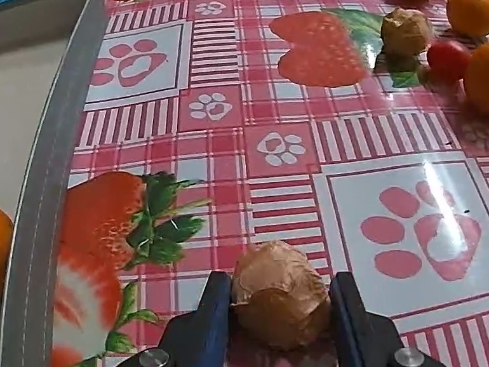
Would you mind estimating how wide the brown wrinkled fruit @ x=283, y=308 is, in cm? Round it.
Looks like 3 centimeters.
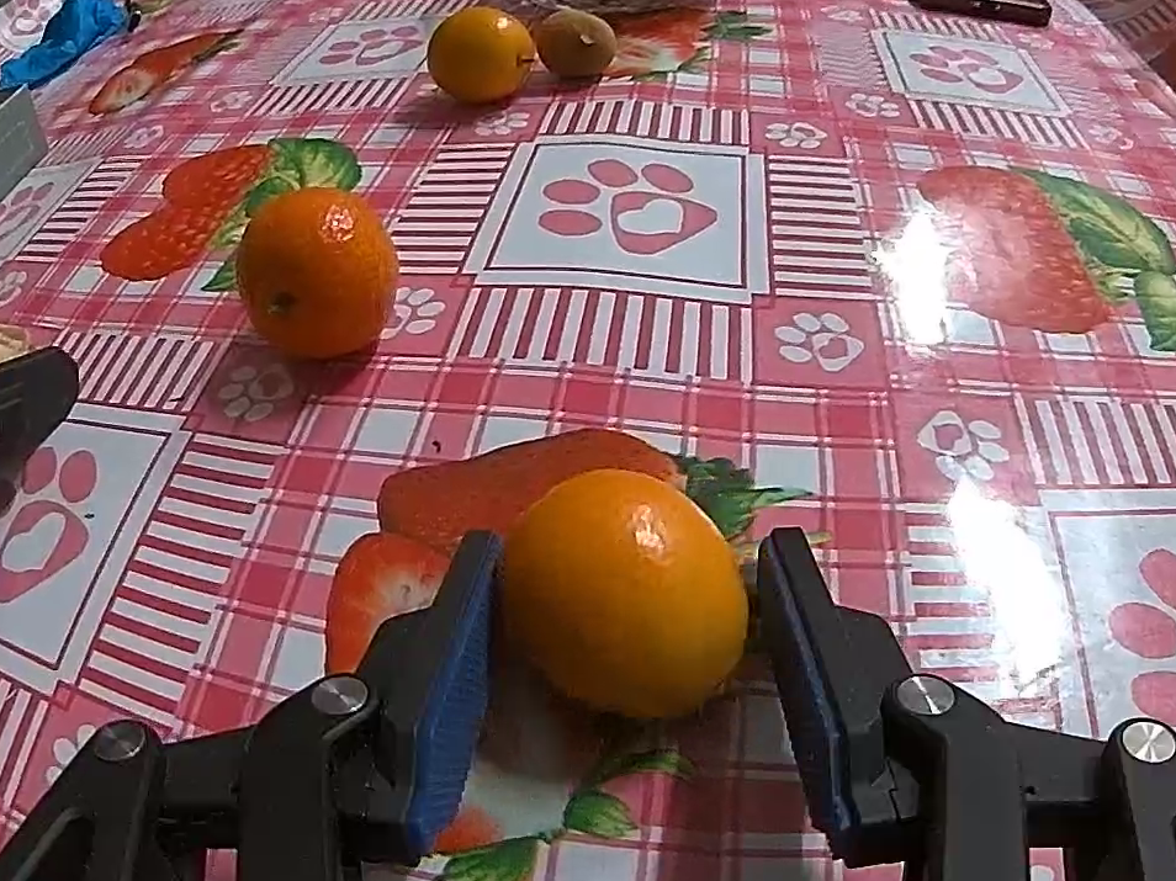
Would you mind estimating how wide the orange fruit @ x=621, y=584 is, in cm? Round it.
Looks like 4 centimeters.
